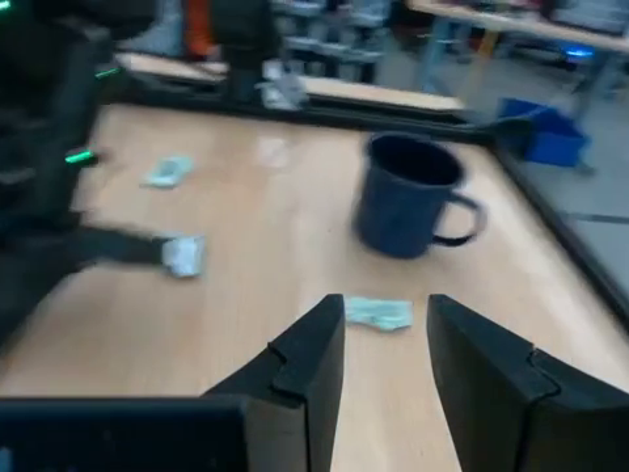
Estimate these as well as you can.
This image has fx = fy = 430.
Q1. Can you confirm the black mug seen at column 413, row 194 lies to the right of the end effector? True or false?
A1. True

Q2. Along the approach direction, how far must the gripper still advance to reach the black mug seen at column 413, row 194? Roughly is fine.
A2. 255 mm

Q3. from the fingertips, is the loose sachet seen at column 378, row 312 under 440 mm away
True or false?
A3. True

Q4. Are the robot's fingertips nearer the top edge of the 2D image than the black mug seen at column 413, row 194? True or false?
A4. False

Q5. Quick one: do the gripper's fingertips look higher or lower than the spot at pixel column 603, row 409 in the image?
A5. Higher

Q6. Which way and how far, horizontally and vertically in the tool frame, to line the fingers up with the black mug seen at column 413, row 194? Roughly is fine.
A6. Right by 49 mm; down by 36 mm

